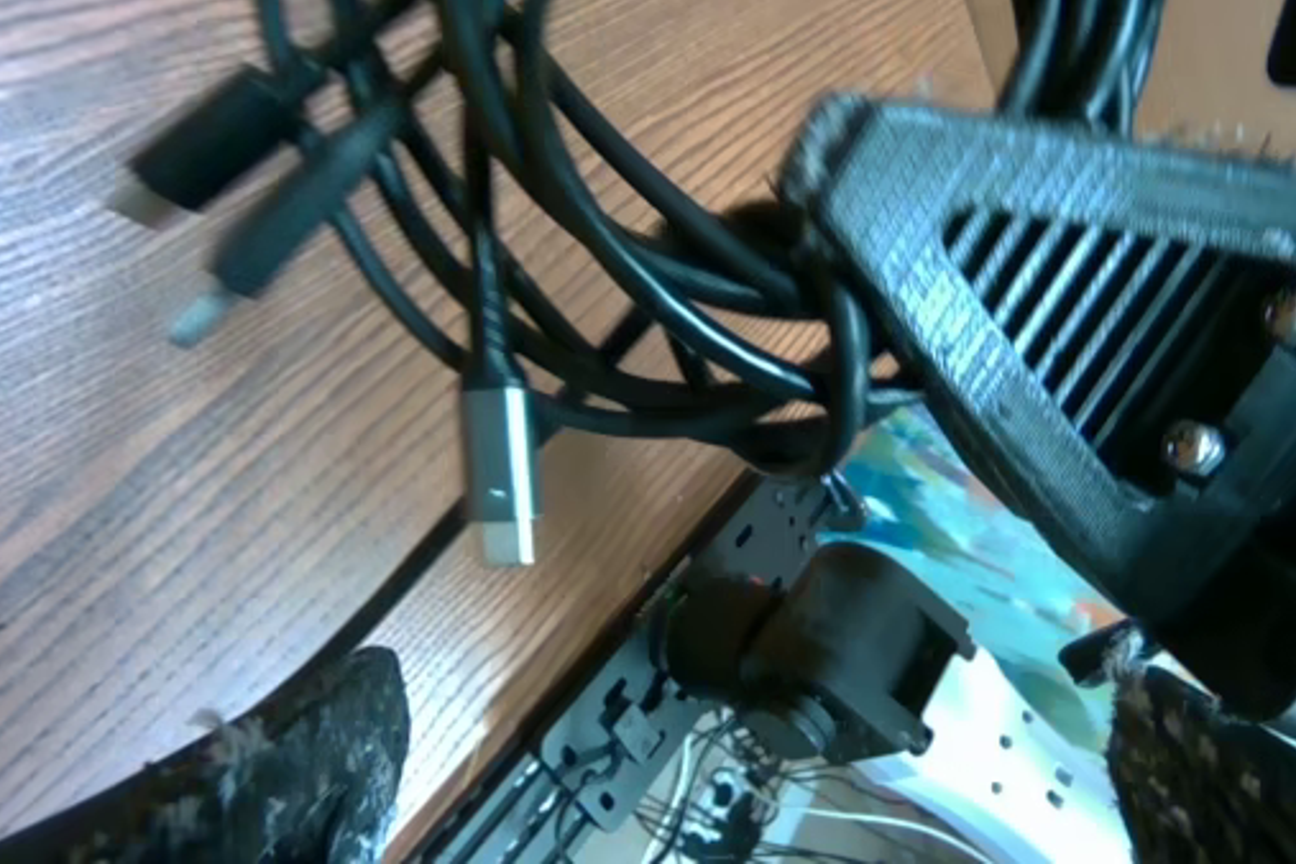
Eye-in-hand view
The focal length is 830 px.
### How wide should I open the fingers to get around the small plug @ (x=499, y=446)? [centimetres]
1.0

### The small plug @ (x=499, y=446) — how long is it? [centimetres]
2.8

### What depth would a depth sensor at the camera report for the small plug @ (x=499, y=446)? [centimetres]
12.6

